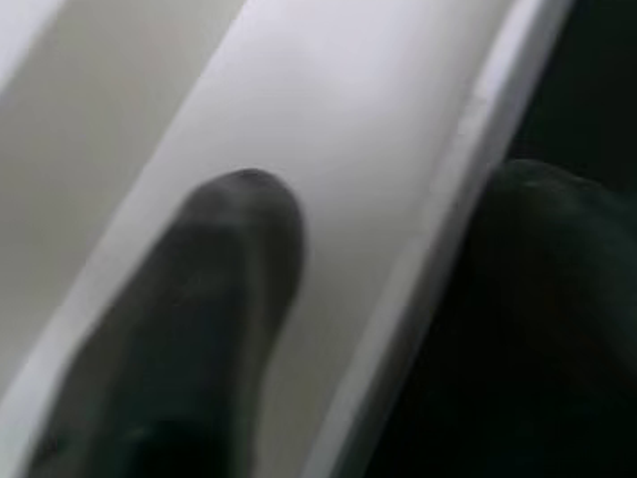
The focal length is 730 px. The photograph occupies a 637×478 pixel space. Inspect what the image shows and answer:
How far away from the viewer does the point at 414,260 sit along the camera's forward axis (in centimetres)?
9.0

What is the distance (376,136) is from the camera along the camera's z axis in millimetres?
114

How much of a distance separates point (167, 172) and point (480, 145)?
53mm

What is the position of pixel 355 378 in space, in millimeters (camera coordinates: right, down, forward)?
(4, 15, 83)

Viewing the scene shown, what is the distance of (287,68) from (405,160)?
0.107ft

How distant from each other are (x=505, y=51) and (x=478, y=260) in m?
0.038

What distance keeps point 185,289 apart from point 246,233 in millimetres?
12

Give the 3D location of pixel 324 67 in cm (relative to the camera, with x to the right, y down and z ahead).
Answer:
(0.1, -3.0, 12.5)

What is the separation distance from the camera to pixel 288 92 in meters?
0.125

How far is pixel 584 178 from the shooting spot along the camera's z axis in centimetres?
8.7

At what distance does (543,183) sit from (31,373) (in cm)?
7.9

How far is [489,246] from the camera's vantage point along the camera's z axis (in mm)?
84

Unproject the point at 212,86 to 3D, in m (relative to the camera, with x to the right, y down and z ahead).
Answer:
(-0.019, -0.027, 0.128)

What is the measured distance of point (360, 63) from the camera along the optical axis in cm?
12.3

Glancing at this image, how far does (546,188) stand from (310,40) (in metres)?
0.061

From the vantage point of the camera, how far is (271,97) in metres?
0.126

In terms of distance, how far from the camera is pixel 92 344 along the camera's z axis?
0.068 metres

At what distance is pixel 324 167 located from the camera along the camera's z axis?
0.115 m
